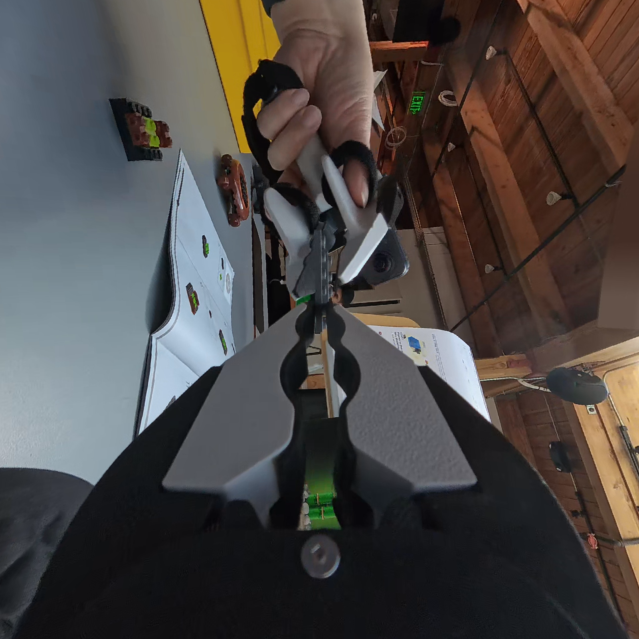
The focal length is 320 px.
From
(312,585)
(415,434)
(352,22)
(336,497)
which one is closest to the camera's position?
(312,585)

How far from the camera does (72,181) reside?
0.15 metres

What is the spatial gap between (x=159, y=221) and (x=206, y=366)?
12.1 cm

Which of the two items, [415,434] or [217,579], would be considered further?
[415,434]

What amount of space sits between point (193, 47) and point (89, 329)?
15.40 inches

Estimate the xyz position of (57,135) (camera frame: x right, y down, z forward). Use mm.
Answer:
(-116, -81, 148)

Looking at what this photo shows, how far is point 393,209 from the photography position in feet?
0.70

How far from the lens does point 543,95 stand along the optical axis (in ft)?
11.12

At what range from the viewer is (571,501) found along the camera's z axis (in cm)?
330.0

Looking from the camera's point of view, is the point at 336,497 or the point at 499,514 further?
the point at 336,497

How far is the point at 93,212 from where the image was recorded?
167 millimetres

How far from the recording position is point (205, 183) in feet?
1.23

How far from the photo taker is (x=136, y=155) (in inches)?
8.08

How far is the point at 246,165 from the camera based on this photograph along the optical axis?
2.278ft

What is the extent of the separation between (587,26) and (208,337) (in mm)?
4351

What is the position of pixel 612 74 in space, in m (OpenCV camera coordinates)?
(2.379, -1.981, 2.652)

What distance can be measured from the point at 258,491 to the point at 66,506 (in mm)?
84

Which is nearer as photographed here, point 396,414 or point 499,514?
point 499,514

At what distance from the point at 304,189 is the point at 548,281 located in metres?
3.94

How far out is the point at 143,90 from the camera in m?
0.24

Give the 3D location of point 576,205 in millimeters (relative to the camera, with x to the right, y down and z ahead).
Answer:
(2435, -1067, 3041)

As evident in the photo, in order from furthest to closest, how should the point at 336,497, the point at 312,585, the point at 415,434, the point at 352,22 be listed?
the point at 336,497 → the point at 352,22 → the point at 415,434 → the point at 312,585

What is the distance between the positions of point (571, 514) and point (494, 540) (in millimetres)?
4556
